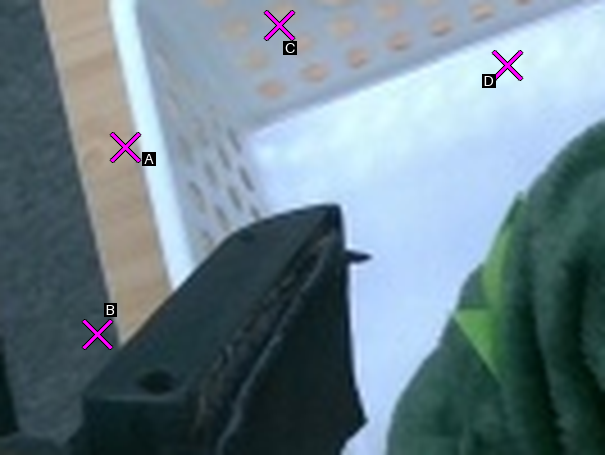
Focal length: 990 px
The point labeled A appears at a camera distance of 34.8 cm.
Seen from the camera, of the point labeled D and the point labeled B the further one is the point labeled B.
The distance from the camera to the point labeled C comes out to 29.8 cm.
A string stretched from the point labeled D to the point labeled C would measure 7.3 cm.
